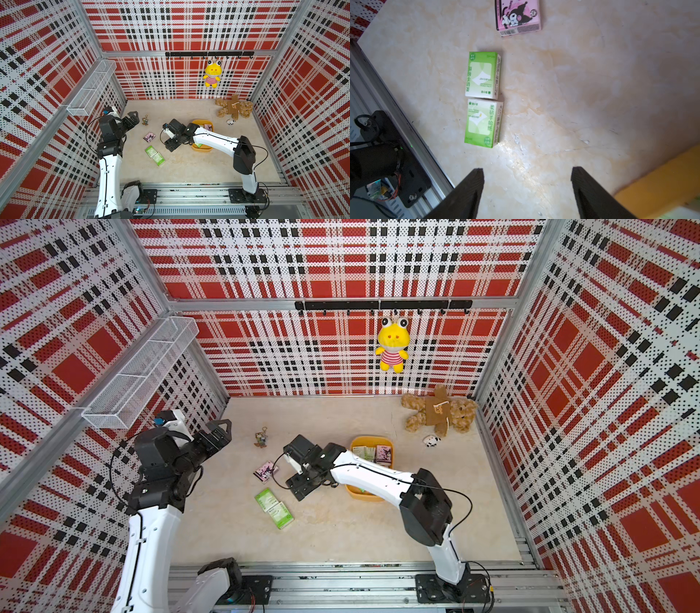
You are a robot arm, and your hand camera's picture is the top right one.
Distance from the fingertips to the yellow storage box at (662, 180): 8.0 inches.
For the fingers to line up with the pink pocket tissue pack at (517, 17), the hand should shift 0.6 inches left.
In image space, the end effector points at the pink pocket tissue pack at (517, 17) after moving up.
